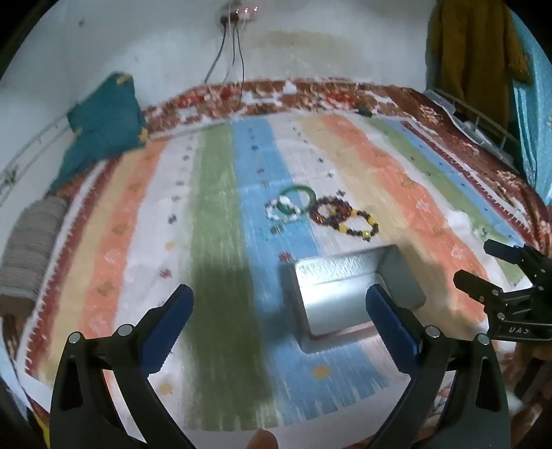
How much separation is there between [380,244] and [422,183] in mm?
247

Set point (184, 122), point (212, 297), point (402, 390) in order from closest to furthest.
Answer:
point (402, 390) → point (212, 297) → point (184, 122)

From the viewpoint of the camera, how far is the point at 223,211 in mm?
393

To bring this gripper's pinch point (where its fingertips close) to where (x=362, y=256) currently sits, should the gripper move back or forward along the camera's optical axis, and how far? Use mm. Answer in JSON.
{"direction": "forward", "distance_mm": 110}

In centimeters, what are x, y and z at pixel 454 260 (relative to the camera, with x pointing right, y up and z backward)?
(30.4, -5.7, -27.3)

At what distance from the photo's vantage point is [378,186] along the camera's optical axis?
41.1 cm

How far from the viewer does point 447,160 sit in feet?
1.656

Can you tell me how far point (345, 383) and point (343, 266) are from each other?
0.463 feet

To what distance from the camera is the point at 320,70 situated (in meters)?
0.843

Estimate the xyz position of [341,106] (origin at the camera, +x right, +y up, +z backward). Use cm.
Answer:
(26.6, 52.0, -77.9)

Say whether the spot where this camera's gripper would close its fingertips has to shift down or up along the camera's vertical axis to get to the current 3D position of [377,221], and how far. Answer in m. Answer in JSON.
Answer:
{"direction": "up", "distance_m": 0.046}

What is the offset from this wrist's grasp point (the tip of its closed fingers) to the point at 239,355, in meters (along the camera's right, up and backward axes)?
(-0.048, -0.116, -0.085)

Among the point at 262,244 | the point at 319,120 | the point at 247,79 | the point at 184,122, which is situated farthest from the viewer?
the point at 247,79

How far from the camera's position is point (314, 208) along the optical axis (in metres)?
0.382

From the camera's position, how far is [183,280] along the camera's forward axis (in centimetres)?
29.3

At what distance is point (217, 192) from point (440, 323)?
1.549 feet

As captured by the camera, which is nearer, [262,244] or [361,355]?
[361,355]

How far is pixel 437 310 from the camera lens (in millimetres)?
223

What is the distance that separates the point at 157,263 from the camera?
317mm

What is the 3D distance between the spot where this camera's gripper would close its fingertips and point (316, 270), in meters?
0.120

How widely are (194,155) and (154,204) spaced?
21.0 centimetres

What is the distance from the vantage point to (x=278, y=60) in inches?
30.73

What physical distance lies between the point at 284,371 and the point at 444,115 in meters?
1.226

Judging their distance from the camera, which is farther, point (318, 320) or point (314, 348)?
point (318, 320)

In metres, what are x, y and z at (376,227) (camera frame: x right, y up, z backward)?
(0.167, 0.001, -0.340)

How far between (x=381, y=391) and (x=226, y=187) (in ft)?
1.482

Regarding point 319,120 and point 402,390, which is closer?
point 402,390
